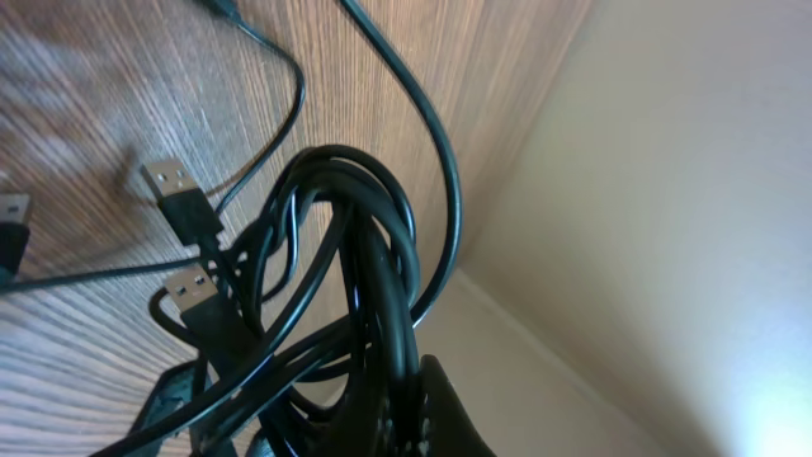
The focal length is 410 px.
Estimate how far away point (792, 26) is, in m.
0.354
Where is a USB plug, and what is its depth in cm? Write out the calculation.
Position in the image: (184, 205)
Opposite edges: (162, 213), (201, 189)
Size in the image = sqrt((201 - 162)^2 + (213 - 189)^2) = 46 px
True size: about 1.6 cm
Distance = focal length * true size / size in the image = 410 * 1.6 / 46 = 14.3 cm
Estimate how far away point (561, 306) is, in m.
0.832
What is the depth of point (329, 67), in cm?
20.3
